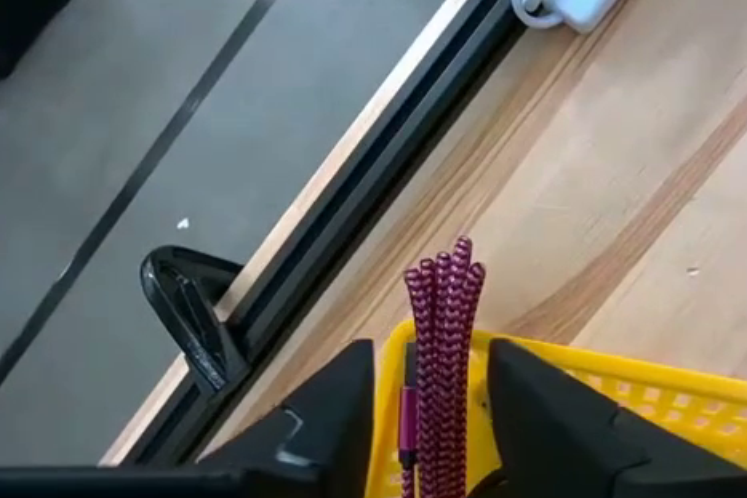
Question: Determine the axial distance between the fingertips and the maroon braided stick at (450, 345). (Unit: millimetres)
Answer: 6 millimetres

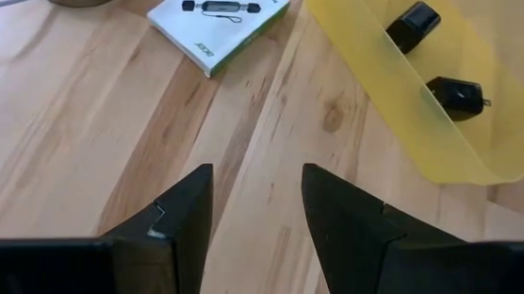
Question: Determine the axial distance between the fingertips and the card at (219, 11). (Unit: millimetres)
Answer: 228 millimetres

